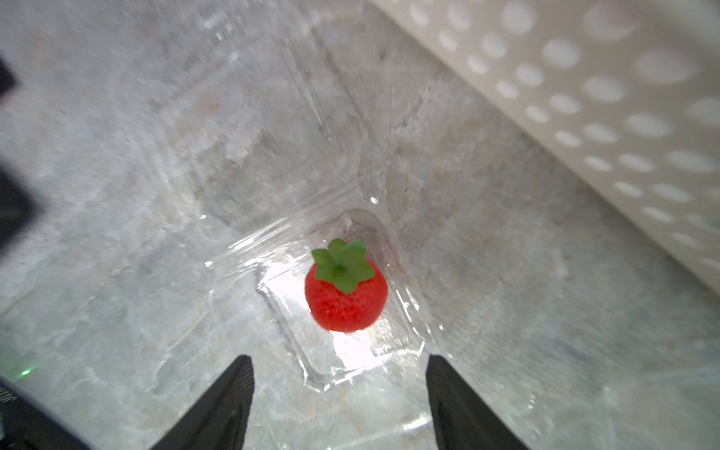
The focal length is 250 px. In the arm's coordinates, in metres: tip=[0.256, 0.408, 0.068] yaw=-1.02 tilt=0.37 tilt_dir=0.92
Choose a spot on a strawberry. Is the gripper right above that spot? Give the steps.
Strawberry: at (346, 285)
Spot straight below the gripper: (353, 332)
Offset right in the image ≈ -0.003 m
Offset up in the image ≈ 0.022 m
Image right, in the arm's axes = (cos(yaw), sin(yaw)) = (cos(-1.02), sin(-1.02)) = (0.523, -0.852)
Image up, in the arm's axes = (-sin(yaw), cos(yaw)) = (0.852, 0.523)
Move = offset right × image right + offset up × image up = -0.003 × (0.523, -0.852) + 0.022 × (0.852, 0.523) = (0.017, 0.014) m
New position = tip + move = (0.256, 0.408) + (0.017, 0.014) = (0.273, 0.422) m
Distance to move = √(0.017² + 0.014²) = 0.022 m
Lined up (within 0.02 m)? 0.022 ≥ 0.02, so no
